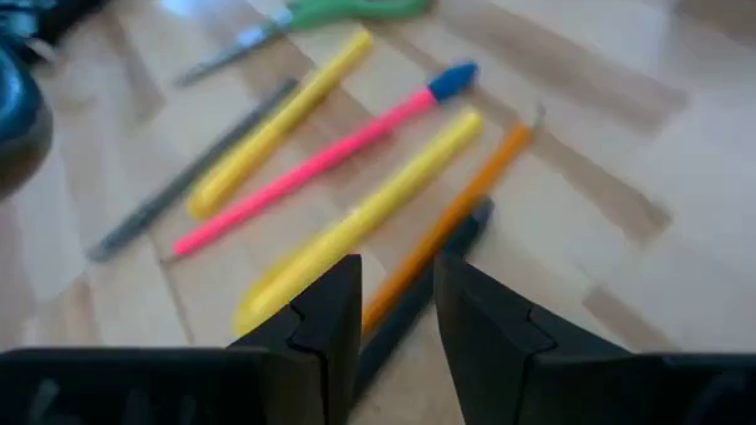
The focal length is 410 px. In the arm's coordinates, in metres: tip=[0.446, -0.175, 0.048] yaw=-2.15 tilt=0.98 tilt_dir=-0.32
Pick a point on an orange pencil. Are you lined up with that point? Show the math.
Orange pencil: pixel (445, 224)
Spot straight below the gripper: (440, 324)
Offset right in the picture ≈ 0.007 m
Offset up in the picture ≈ 0.038 m
Picture right, in the arm's axes = (cos(yaw), sin(yaw)) = (cos(-2.15), sin(-2.15)) = (-0.547, -0.837)
Picture up, in the arm's axes = (-sin(yaw), cos(yaw)) = (0.837, -0.547)
Move = offset right · picture right + offset up · picture up = 0.007 · (-0.547, -0.837) + 0.038 · (0.837, -0.547) = (0.028, -0.027) m
Target = tip + move = (0.446, -0.175) + (0.028, -0.027) = (0.474, -0.202) m
Distance to move = √(0.028² + (-0.027)²) = 0.039 m
Lined up (within 0.02 m)? 0.039 ≥ 0.02, so no
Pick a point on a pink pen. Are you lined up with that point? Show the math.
Pink pen: pixel (323, 161)
Spot straight below the gripper: (440, 324)
Offset right in the picture ≈ -0.045 m
Offset up in the picture ≈ 0.080 m
Picture right, in the arm's axes = (cos(yaw), sin(yaw)) = (cos(-2.15), sin(-2.15)) = (-0.547, -0.837)
Picture up, in the arm's axes = (-sin(yaw), cos(yaw)) = (0.837, -0.547)
Move = offset right · picture right + offset up · picture up = -0.045 · (-0.547, -0.837) + 0.080 · (0.837, -0.547) = (0.092, -0.006) m
Target = tip + move = (0.446, -0.175) + (0.092, -0.006) = (0.538, -0.181) m
Distance to move = √(0.092² + (-0.006)²) = 0.092 m
Lined up (within 0.02 m)? 0.092 ≥ 0.02, so no
